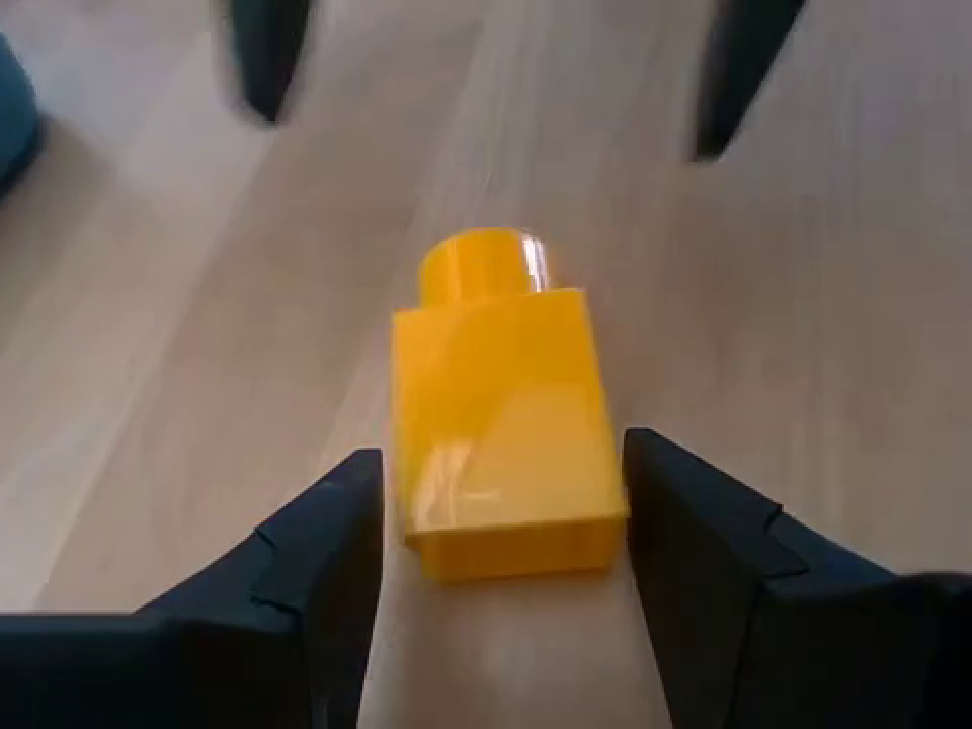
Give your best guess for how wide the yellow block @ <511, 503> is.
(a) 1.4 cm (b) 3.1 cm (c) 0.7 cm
b

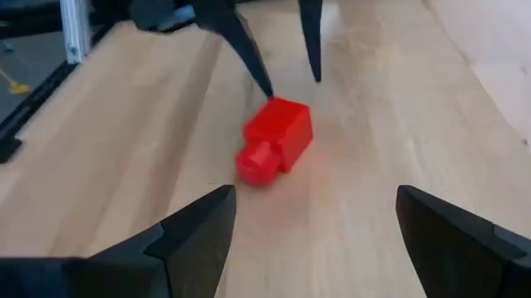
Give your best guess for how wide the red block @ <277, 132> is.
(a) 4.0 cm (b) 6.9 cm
a

